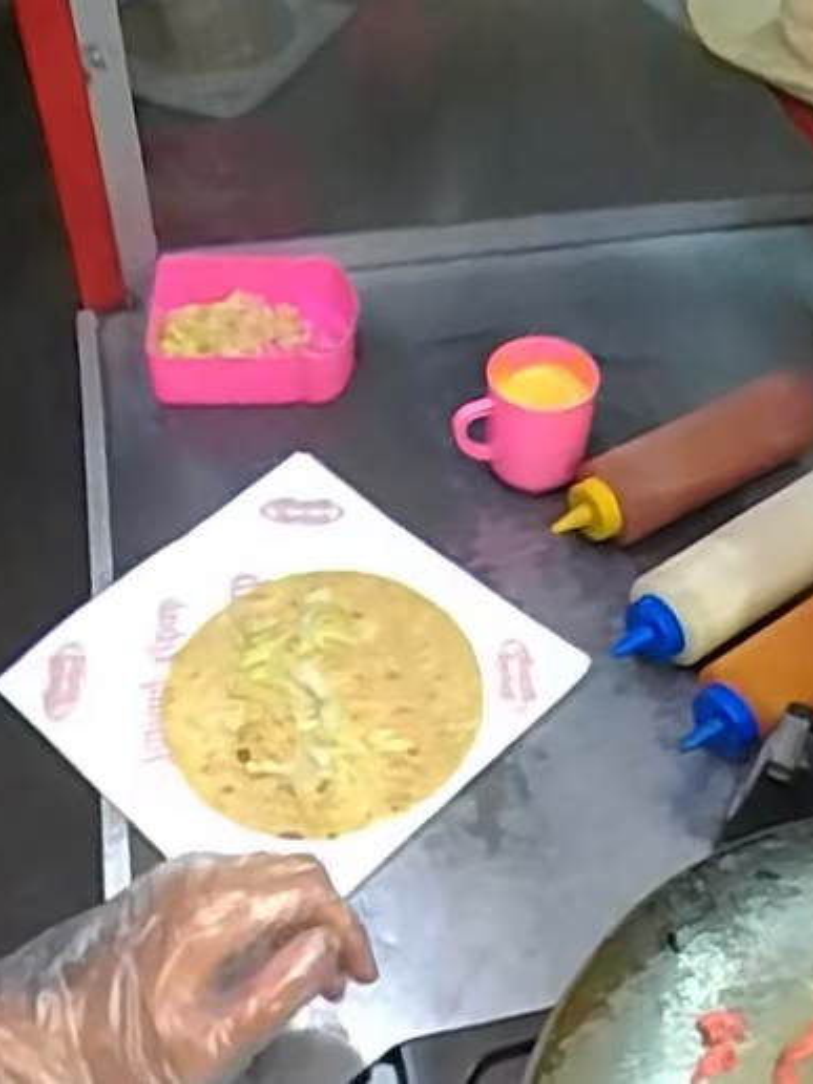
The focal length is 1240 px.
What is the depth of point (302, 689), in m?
0.713
